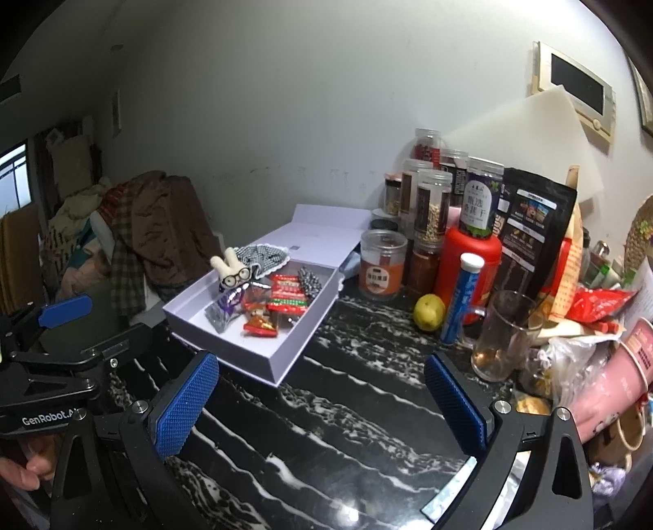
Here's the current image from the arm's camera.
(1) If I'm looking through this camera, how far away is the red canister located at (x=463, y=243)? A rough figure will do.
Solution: 13 inches
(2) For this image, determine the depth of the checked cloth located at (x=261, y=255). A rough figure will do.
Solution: 17 inches
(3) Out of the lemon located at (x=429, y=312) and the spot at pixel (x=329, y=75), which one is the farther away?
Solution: The spot at pixel (x=329, y=75)
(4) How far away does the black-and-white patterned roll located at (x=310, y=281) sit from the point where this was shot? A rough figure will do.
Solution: 16 inches
